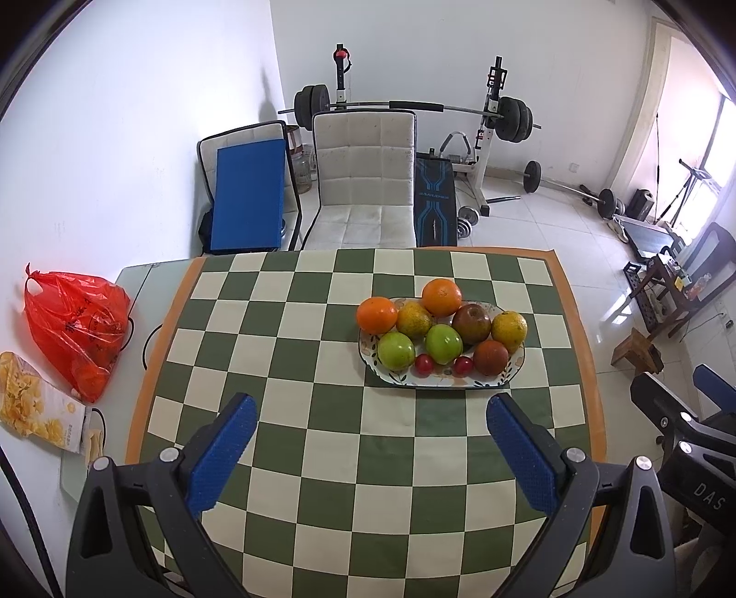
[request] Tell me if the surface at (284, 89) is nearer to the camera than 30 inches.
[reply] no
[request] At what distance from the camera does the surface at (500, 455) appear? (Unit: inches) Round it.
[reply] I'd say 14 inches.
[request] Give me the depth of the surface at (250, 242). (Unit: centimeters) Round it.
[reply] Estimated at 96 centimeters.
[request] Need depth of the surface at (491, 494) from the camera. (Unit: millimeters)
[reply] It's 319 millimeters away.
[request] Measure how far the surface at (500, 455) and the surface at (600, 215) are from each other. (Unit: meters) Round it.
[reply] Best guess: 2.74 meters.
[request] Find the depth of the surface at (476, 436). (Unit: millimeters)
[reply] Approximately 371 millimeters.
